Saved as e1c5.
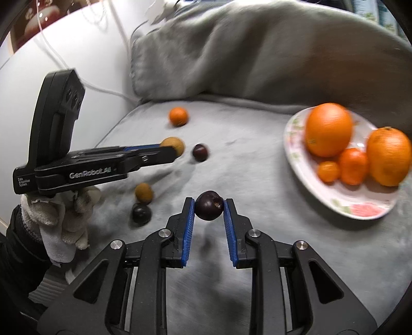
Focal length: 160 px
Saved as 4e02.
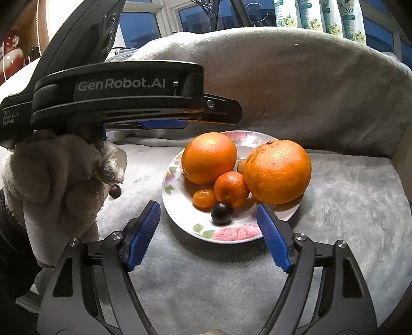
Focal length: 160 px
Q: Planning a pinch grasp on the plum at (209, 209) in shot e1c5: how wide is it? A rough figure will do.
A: 2 centimetres.
